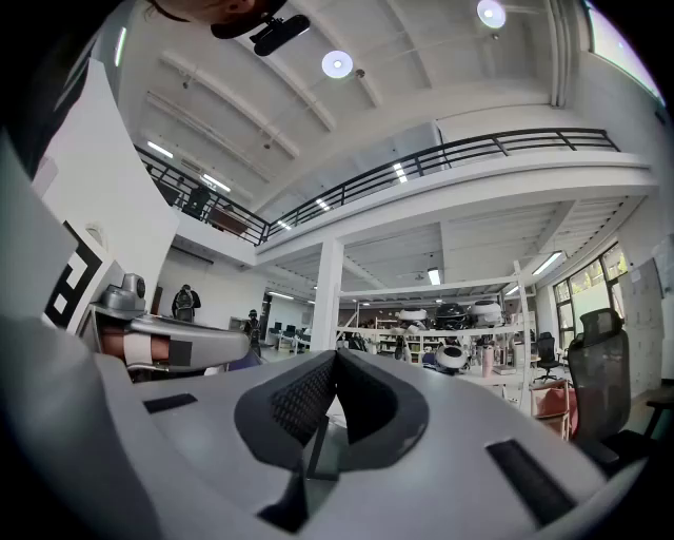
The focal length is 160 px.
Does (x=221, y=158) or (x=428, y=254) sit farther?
(x=221, y=158)

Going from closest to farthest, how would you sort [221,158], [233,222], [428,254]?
[428,254] < [233,222] < [221,158]

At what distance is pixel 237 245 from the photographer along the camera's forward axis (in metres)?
3.27

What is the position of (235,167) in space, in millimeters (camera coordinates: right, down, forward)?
(-3658, -3748, 4527)

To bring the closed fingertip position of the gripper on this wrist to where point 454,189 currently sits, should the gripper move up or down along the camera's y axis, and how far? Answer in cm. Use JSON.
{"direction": "up", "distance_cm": 92.1}

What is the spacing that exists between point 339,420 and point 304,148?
5815 millimetres

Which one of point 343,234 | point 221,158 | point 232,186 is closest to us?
point 343,234

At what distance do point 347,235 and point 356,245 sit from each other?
741mm

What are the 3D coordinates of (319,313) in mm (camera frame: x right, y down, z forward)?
(-218, 511, 1896)

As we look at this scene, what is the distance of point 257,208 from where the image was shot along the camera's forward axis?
5098mm

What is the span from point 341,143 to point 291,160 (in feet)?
6.97

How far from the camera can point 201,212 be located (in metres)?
2.83

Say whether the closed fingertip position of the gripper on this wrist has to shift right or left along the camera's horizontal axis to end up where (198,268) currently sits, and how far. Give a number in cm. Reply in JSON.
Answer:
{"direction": "left", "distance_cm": 351.7}

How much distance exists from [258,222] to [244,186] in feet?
8.92

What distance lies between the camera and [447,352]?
1.23 m

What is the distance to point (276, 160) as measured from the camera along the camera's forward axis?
14.534 ft

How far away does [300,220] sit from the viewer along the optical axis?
11.091ft

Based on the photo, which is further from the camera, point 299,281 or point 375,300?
point 299,281

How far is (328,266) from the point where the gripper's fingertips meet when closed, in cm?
196.9

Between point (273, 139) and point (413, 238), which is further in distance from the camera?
point (273, 139)

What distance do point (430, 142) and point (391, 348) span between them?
672.0cm

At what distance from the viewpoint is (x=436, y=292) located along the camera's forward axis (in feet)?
4.95

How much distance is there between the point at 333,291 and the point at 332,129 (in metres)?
4.42

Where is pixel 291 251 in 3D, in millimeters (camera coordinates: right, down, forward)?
(-811, -354, 2713)

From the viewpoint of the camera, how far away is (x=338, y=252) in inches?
86.52

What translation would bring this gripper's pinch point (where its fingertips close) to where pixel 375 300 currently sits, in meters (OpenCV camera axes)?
(0.544, 0.348, 2.099)

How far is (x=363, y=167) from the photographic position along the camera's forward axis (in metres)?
4.28
